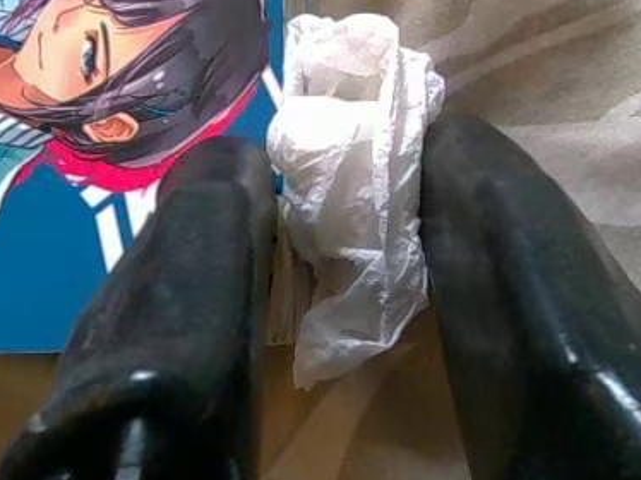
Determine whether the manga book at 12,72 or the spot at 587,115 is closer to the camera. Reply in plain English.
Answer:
That would be the spot at 587,115.
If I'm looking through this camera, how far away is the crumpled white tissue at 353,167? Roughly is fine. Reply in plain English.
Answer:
Maybe 4 inches.
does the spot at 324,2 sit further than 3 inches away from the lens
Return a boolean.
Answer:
True
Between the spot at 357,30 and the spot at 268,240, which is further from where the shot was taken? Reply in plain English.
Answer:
The spot at 357,30 lies farther out.
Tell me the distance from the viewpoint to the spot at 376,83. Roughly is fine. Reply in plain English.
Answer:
Around 4 inches.
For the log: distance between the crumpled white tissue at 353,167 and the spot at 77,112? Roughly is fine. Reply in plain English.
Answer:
roughly 2 inches
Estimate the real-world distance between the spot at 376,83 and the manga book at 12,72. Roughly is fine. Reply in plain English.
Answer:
roughly 3 inches
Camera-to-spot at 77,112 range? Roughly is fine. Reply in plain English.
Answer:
That's 5 inches.
